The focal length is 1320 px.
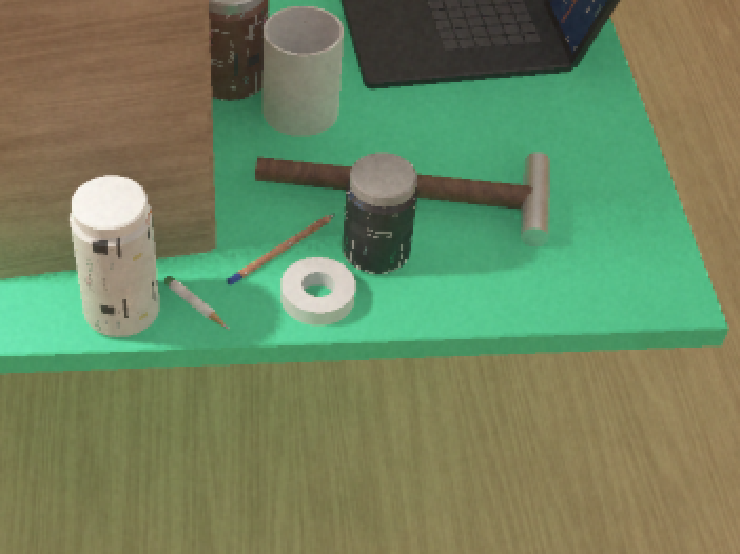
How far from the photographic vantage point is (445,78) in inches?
59.02

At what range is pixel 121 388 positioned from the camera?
6.576 ft

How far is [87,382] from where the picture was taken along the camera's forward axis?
6.587 ft

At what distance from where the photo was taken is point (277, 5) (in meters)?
1.588

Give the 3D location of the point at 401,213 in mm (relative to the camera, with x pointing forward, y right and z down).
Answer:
(1244, 29, -59)

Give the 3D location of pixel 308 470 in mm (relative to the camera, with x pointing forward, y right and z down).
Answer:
(1930, -89, 283)

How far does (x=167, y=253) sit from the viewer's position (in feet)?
4.260

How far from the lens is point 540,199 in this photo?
1351 mm

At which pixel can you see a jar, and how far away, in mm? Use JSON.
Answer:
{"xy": [380, 213], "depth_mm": 1236}

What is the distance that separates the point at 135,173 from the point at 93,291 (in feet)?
0.387

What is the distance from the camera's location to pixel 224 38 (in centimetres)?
139.5

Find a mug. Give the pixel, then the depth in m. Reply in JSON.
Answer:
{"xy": [302, 76], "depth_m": 1.372}

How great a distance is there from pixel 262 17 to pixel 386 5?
226 mm

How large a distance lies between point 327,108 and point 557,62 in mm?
280

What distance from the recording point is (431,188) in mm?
1360
